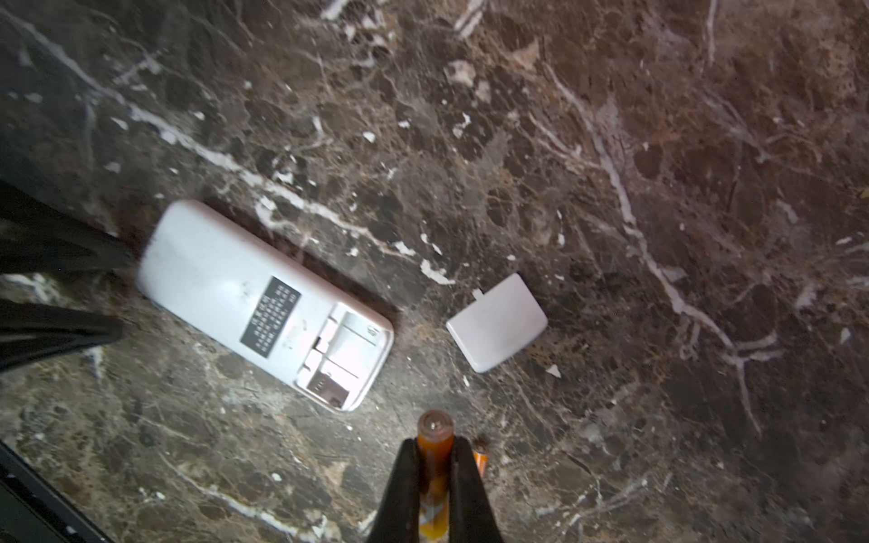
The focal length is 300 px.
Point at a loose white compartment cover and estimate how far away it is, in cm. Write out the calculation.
Position in the image: (496, 322)
Edge pixels: (458, 346), (534, 298)
Size in the image = sqrt((534 - 458)^2 + (346 - 298)^2) = 90 px
Real size: about 4.9 cm
Distance from the camera = focal length * real size / size in the image = 300 * 4.9 / 90 = 16.3 cm
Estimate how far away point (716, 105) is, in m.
0.164
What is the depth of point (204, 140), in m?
0.169
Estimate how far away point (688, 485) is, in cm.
17.8
